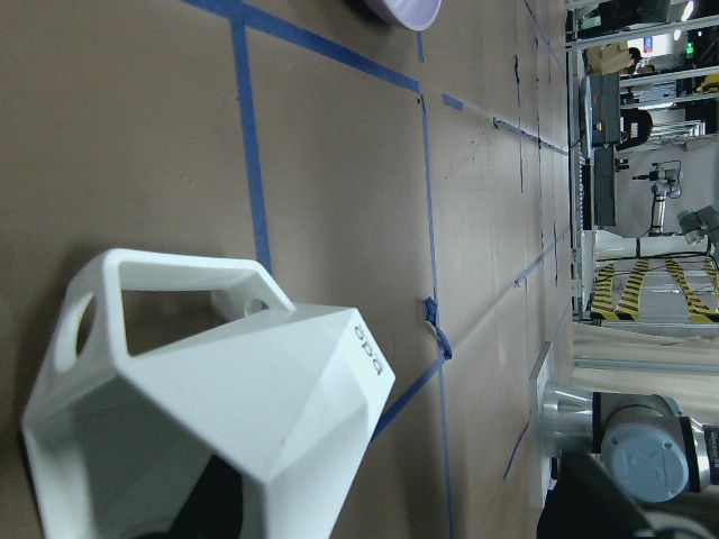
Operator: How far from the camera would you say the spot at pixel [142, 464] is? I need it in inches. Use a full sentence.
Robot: The range from the camera to the spot at pixel [142, 464] is 5.8 in.
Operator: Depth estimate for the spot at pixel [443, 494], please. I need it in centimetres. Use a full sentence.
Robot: In this image, the depth of the spot at pixel [443, 494] is roughly 48.0 cm.
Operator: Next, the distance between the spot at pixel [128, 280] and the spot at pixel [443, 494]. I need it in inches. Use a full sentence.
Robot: The spot at pixel [128, 280] and the spot at pixel [443, 494] sit about 15.9 in from each other.
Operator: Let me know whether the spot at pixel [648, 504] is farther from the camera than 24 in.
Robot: yes
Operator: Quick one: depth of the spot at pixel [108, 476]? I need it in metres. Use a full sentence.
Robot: In camera coordinates, the spot at pixel [108, 476] has a depth of 0.151 m.
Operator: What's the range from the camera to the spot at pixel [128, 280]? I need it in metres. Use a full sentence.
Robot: The camera is separated from the spot at pixel [128, 280] by 0.164 m.
